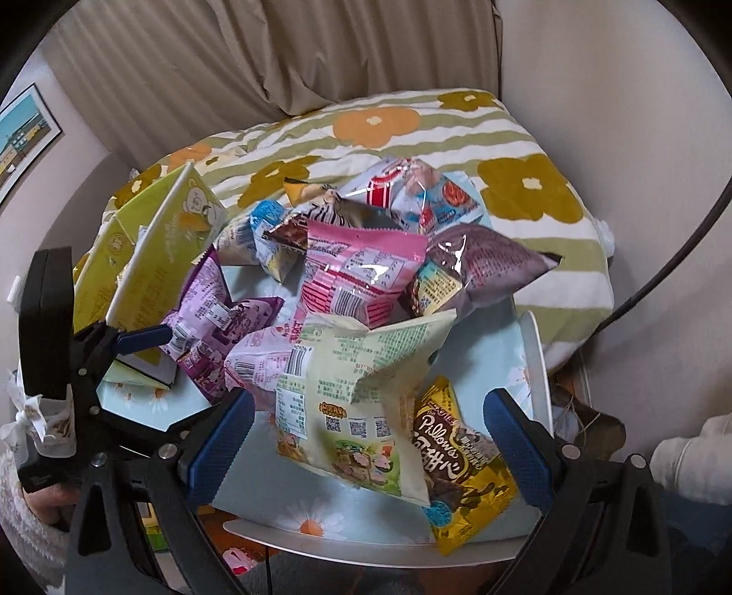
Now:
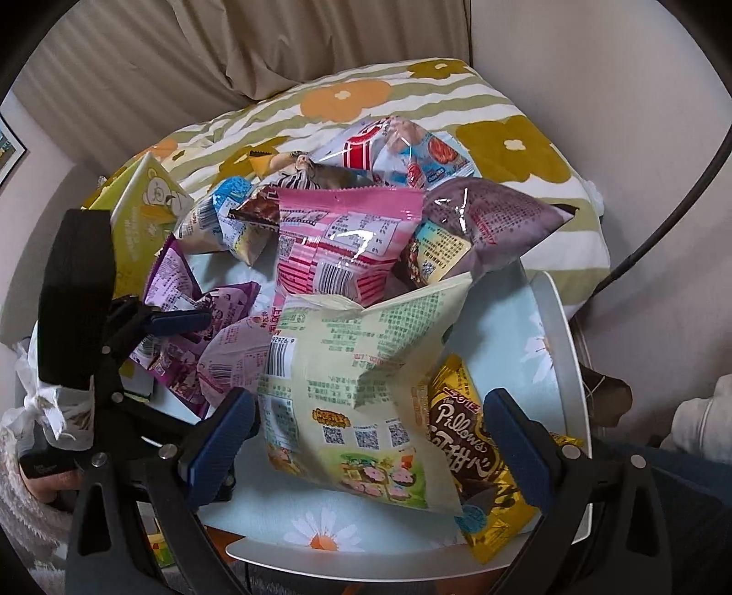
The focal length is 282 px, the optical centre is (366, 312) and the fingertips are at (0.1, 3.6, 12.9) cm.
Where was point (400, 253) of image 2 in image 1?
[405, 286]
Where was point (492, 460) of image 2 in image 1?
[461, 465]
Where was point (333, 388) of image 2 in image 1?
[337, 387]
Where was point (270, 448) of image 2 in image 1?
[280, 434]
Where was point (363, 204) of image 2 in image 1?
[378, 243]
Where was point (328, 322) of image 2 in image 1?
[339, 338]
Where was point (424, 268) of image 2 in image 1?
[422, 302]
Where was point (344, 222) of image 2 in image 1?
[361, 256]
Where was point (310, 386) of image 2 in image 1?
[320, 385]
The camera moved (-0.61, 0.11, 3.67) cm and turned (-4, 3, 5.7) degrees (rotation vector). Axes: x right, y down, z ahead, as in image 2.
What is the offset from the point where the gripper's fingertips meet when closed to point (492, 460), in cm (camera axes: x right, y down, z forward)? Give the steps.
Same point in image 1: (461, 465)
Lens distortion: too large to triangulate
Estimated depth: about 12.1 cm
Right of the camera: about 6.5 cm
Down from the camera: about 7.7 cm
Offset = (right, down, depth) - fingertips = (6.5, 7.7, 12.1) - (0.1, 3.6, 12.9) = (6.4, 4.1, -0.8) cm
Is that point where the fingertips would close? no
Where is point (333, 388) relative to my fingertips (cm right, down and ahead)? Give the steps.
Same point in image 1: (337, 387)
Lens distortion: small
Corrected for the turn = (337, 387) rotated by (4, -3, -5.7) degrees = (329, 370)
Disparity in y = 370 - 388 = -18 px
Pixels from centre = 370 - 312 = 58 px
Depth = (focal length * move down - pixels from centre * move ahead) / disparity = (282 * 0.11 - 58 * 3.67) / (-18) = (31.02 - 212.86) / (-18) = -181.84 / (-18) = 10.1 cm
Right of the camera = (x - centre x) * depth / focal length = (333 - 366) * 10.1 / 282 = -1.2 cm
Down from the camera = (y - centre y) * depth / focal length = (388 - 312) * 10.1 / 282 = 2.7 cm
Offset = (right, down, depth) - fingertips = (-1.2, 2.7, 10.1) - (0.1, 3.6, 12.9) = (-1.3, -0.9, -2.8) cm
Is that point where the fingertips would close? maybe
